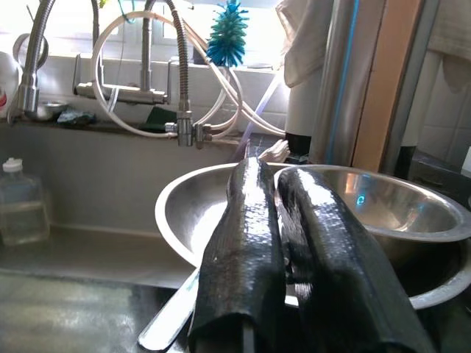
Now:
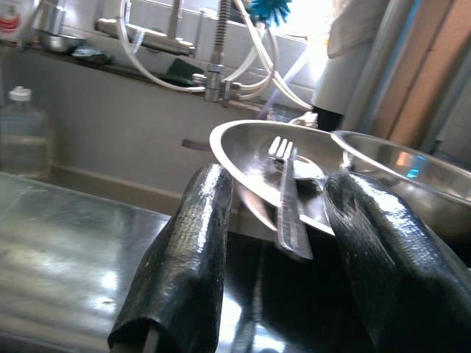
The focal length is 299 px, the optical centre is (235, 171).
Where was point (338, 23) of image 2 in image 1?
[290, 56]
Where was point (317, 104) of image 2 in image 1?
[288, 130]
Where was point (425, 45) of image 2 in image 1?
[367, 67]
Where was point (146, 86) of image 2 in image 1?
[128, 138]
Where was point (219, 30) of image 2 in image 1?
[182, 80]
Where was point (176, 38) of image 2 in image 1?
[150, 89]
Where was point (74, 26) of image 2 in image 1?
[57, 94]
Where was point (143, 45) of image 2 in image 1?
[119, 101]
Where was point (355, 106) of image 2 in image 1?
[317, 130]
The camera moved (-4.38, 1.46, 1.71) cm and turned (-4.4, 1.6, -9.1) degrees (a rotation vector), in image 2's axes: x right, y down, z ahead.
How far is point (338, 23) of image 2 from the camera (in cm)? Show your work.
In image 1: (290, 56)
Lens distortion: small
Without the rotation = (290, 56) rotated by (4.4, -1.6, 9.1) degrees = (303, 40)
Parallax in x = 303 - 338 = -35 px
Pixels from centre = 303 - 235 = 68 px
Depth = (focal length * move right - pixels from centre * move ahead) / parallax = (299 * (-4.38) - 68 * 1.71) / (-35) = (-1309.62 - 116.28) / (-35) = -1425.9 / (-35) = 40.7 cm
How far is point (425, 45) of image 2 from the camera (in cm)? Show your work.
In image 1: (367, 67)
Lens distortion: small
Without the rotation = (367, 67) rotated by (4.4, -1.6, 9.1) degrees = (377, 64)
Parallax in x = 377 - 425 = -48 px
Pixels from centre = 377 - 235 = 142 px
Depth = (focal length * move right - pixels from centre * move ahead) / parallax = (299 * (-4.38) - 142 * 1.71) / (-48) = (-1309.62 - 242.82) / (-48) = -1552.44 / (-48) = 32.3 cm
